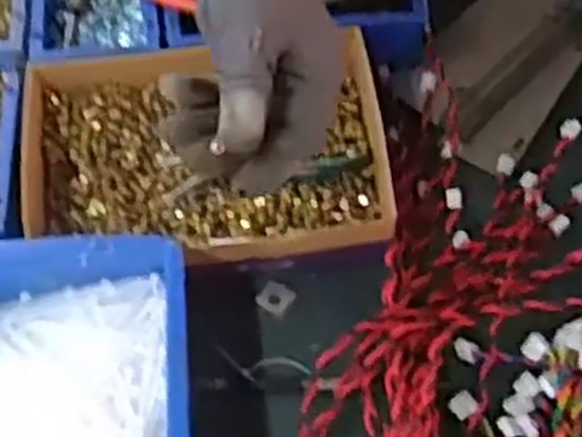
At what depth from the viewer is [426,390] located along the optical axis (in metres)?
0.595

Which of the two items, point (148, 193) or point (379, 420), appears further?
point (148, 193)

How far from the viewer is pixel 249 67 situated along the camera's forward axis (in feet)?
1.437

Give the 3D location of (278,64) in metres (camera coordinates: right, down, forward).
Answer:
(-0.006, -0.075, 0.453)

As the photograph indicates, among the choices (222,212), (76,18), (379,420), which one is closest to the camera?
(379,420)

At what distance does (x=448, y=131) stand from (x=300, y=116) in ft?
0.971

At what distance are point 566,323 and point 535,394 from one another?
0.057 meters

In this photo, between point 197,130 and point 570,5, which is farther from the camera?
point 570,5

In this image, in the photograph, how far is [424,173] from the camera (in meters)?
0.715

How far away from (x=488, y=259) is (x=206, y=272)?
8.05 inches

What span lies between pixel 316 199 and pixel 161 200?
118 millimetres

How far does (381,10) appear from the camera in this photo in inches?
29.72

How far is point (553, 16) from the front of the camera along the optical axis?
2.581 feet

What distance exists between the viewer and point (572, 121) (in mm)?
717

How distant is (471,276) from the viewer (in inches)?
27.29

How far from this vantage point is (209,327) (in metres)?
0.668

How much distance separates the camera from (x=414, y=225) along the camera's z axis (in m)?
0.700

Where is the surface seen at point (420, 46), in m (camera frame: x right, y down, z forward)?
(0.107, -0.143, 0.771)

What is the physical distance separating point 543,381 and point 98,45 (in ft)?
1.403

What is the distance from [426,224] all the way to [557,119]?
0.138 m

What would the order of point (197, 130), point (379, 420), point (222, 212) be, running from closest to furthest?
point (197, 130) → point (379, 420) → point (222, 212)

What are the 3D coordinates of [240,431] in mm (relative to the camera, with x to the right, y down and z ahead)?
(-35, 144, 629)

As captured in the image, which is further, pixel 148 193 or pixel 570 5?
pixel 570 5
